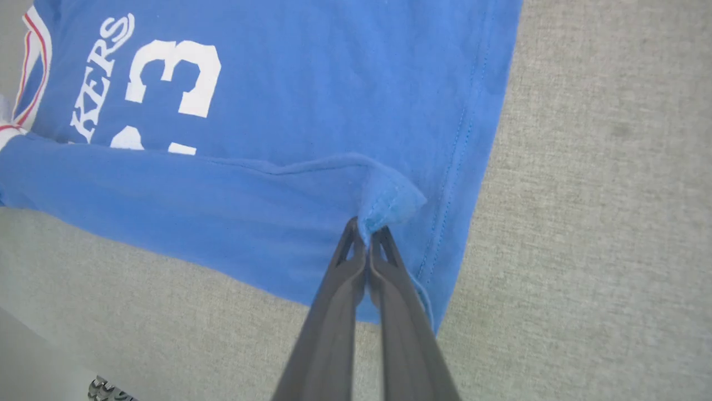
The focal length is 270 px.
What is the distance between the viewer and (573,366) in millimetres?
118

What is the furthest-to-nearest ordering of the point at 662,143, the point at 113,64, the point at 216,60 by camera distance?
the point at 113,64
the point at 216,60
the point at 662,143

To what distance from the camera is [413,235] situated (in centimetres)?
13.9

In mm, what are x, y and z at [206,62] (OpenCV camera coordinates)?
(-104, -97, 188)

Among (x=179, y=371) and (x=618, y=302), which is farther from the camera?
(x=179, y=371)

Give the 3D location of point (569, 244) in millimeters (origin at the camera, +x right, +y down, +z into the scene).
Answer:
(96, 20, 121)

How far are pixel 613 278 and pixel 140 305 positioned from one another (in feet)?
0.944

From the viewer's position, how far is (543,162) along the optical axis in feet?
0.416

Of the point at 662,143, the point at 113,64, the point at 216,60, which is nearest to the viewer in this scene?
the point at 662,143

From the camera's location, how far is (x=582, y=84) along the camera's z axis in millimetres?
125

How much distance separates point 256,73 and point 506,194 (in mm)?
165

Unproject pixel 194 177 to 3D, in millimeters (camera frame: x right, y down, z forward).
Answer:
(-100, -14, 170)

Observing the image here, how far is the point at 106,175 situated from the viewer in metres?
0.190

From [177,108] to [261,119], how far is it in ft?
0.239

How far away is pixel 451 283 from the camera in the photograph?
0.439ft

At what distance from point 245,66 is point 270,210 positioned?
0.332ft

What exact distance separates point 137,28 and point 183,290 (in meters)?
0.212

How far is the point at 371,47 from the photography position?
0.157 m

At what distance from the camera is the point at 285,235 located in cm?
15.4

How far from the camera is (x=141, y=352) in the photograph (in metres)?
0.200

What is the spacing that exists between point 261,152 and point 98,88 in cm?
17.3

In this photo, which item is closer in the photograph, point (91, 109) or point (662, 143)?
point (662, 143)
